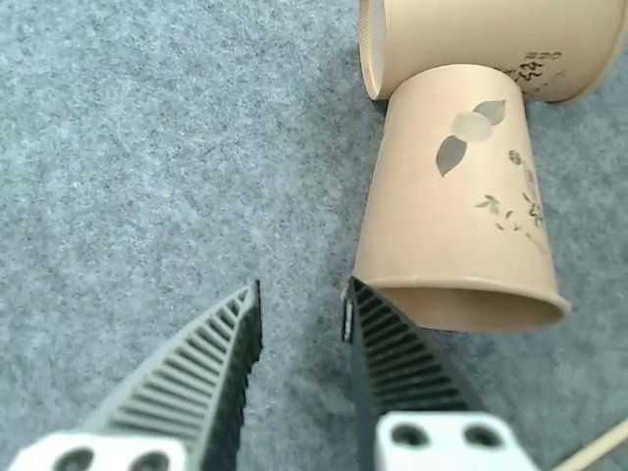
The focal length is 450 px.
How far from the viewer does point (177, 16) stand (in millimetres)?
186

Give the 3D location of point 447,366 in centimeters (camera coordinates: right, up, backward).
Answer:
(3.0, -2.9, -9.5)

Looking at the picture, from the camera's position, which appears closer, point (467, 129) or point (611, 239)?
point (467, 129)

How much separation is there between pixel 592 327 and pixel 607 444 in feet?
0.155

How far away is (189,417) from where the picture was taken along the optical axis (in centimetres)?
8.2

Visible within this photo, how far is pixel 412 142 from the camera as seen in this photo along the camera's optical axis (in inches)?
5.65

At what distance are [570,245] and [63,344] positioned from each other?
0.203 meters

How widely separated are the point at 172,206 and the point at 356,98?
0.089 m

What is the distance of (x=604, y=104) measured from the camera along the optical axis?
202 millimetres

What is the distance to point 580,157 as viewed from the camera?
0.645 ft

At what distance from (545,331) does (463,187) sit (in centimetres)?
9.0

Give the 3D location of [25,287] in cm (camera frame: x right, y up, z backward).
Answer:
(-9.9, -2.0, -15.8)

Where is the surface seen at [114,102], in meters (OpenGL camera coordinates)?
(-0.074, 0.050, -0.175)

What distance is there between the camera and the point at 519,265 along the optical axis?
12.2cm

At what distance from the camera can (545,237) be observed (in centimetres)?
13.5

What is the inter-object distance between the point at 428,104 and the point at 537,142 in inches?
3.04

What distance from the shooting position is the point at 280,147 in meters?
0.182

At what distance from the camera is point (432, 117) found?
144 mm

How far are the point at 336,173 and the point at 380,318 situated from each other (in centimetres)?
8.5
